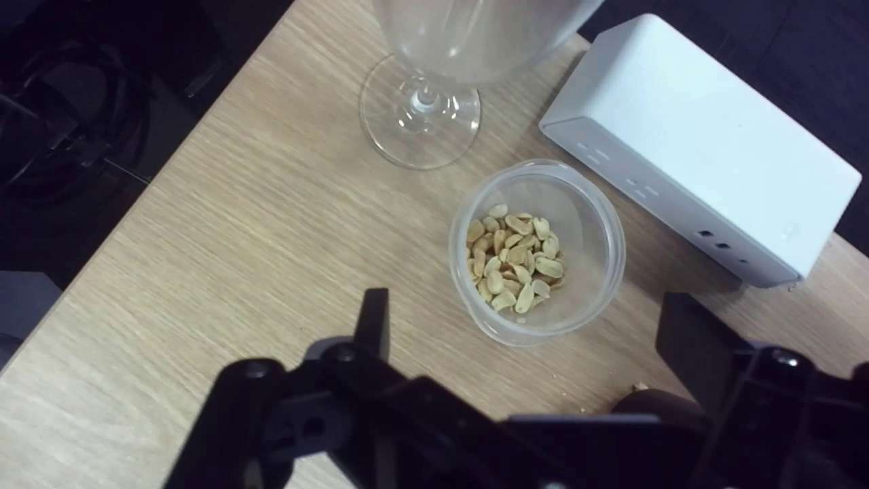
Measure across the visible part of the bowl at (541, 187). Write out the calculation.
Actual span ≈ 9.0 cm
Opposite edges: (501, 172), (571, 330)
Span in the image = sqrt((571 - 501)^2 + (330 - 172)^2) = 173 px
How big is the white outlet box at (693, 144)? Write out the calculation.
Actual span ≈ 18.1 cm
Opposite edges: (581, 60), (825, 242)
Span in the image = sqrt((825 - 581)^2 + (242 - 60)^2) = 304 px
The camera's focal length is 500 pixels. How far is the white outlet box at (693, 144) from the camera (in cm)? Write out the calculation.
Distance from the camera = focal length * actual span / span in the image = 500 * 18.1 / 304 = 29.8 cm
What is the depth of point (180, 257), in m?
0.29
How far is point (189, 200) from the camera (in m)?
0.29
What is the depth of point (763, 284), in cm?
33.0
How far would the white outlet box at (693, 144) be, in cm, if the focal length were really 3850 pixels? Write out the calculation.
Distance from the camera = focal length * actual span / span in the image = 3850 * 18.1 / 304 = 229.2 cm
